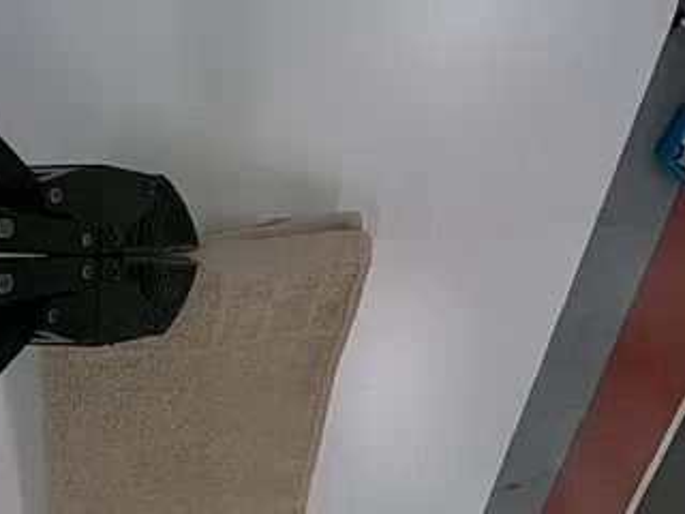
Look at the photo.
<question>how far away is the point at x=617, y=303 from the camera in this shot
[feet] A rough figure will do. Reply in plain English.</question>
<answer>The estimated depth of the point at x=617, y=303 from the camera is 6 feet.</answer>
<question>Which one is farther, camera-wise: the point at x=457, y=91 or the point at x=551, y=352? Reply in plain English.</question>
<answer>Between the point at x=551, y=352 and the point at x=457, y=91, the one that lies farther from the camera is the point at x=551, y=352.</answer>
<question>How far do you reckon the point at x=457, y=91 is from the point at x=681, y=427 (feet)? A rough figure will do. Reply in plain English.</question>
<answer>The estimated distance from the point at x=681, y=427 to the point at x=457, y=91 is 11 feet.</answer>
